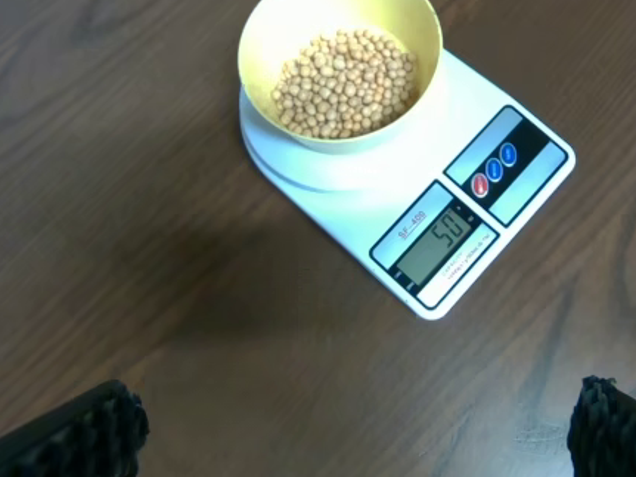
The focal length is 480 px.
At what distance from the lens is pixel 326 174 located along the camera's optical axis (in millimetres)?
308

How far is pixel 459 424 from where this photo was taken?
0.29 meters

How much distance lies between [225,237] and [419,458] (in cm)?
19.7

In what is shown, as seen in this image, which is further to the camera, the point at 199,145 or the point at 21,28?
the point at 21,28

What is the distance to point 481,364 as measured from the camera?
29.5 cm

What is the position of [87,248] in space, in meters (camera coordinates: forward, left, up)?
(0.368, 0.168, -0.008)

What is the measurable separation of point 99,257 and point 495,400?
0.29 m

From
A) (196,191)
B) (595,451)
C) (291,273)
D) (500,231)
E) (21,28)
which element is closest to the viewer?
(595,451)

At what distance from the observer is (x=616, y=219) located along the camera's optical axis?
11.94 inches

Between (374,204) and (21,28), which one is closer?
(374,204)

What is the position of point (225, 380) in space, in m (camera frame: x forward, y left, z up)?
(0.322, 0.061, -0.094)

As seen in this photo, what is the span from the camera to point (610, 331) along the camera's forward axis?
0.937ft

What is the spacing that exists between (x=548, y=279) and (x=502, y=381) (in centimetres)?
7.3

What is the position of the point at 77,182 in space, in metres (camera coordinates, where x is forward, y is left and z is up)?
(0.385, 0.184, 0.043)

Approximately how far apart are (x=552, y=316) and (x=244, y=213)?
0.22m

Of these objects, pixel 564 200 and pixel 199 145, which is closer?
pixel 564 200

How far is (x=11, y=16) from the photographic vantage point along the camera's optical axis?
1.456ft

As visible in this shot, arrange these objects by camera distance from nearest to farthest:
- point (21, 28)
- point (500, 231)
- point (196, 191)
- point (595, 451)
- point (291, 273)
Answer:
point (595, 451)
point (500, 231)
point (291, 273)
point (196, 191)
point (21, 28)

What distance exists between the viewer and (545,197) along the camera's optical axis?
0.30 m

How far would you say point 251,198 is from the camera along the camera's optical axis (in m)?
0.35

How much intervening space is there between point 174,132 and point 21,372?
203mm

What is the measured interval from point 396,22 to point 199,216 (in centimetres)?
19.1

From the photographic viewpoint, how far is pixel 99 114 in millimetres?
399
